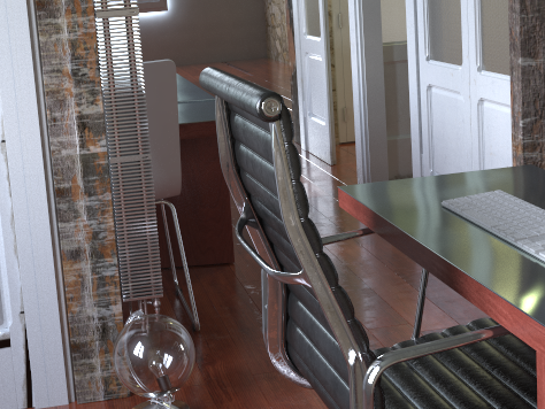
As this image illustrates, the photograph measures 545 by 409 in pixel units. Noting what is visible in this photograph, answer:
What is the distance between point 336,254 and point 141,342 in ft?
5.47

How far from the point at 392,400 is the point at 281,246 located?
33 cm

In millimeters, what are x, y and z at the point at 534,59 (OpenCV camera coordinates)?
(734, -410, 2892)

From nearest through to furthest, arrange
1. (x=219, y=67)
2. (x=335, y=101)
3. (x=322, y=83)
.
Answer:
(x=322, y=83) < (x=335, y=101) < (x=219, y=67)

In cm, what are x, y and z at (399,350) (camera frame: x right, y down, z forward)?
(17, 20, 140)

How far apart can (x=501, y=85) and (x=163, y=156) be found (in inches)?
49.5

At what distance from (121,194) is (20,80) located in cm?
41

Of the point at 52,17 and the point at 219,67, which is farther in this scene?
the point at 219,67

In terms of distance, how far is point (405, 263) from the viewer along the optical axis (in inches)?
158

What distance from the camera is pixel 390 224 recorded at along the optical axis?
1791 millimetres

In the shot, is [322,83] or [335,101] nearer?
[322,83]

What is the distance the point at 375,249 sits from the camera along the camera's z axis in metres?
4.21

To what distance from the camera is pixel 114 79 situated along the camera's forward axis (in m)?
2.69

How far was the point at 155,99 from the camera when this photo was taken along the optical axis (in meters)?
3.13

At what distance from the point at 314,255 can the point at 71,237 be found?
1.52 meters

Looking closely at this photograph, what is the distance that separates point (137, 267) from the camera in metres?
2.83

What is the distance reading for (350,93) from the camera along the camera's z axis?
6.48 metres

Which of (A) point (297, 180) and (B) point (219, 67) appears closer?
(A) point (297, 180)

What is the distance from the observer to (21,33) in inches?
104

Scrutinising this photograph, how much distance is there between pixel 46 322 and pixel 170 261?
1.03 m

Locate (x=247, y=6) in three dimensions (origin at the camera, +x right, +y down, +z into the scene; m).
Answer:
(-0.31, -2.46, 12.49)

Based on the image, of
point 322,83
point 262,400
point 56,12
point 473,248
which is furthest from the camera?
point 322,83

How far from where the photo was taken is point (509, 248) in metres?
1.59
